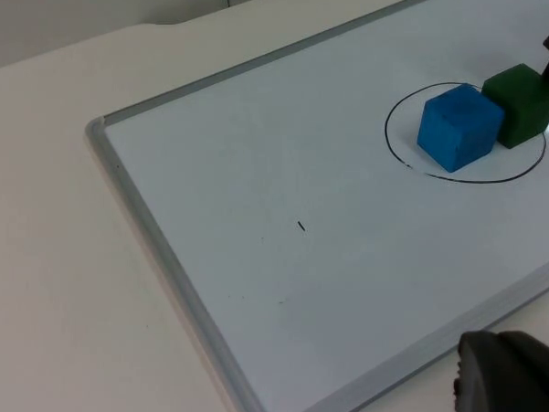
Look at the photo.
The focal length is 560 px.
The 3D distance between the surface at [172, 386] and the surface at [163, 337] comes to 4.1 centimeters.
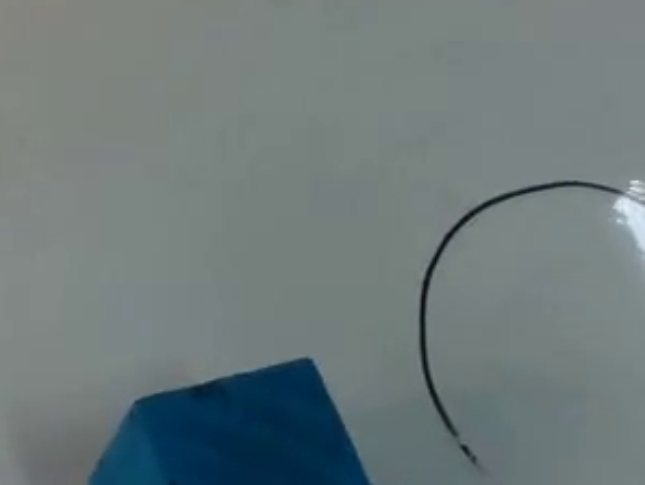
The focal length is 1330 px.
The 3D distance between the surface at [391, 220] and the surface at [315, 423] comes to 13.4 centimeters.
